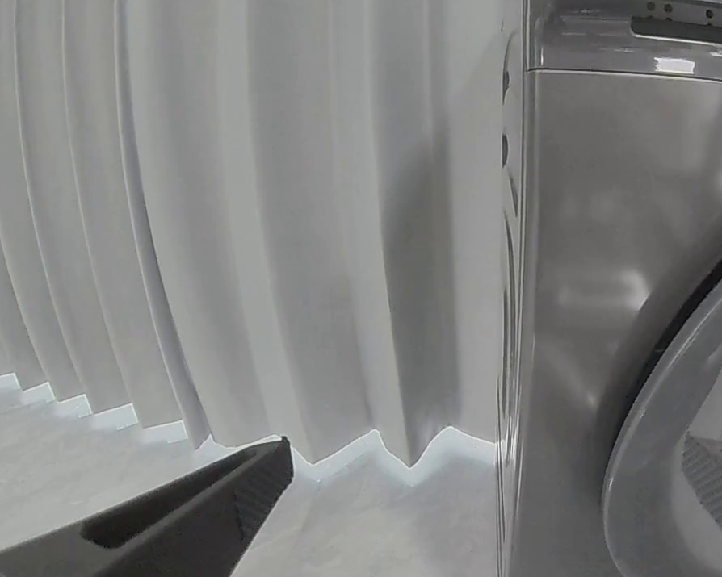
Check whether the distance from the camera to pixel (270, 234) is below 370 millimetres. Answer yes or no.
no

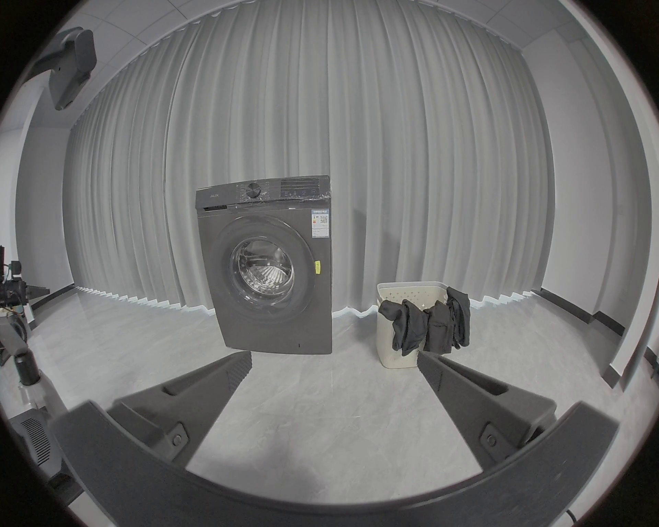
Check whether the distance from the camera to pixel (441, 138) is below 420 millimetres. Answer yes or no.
no

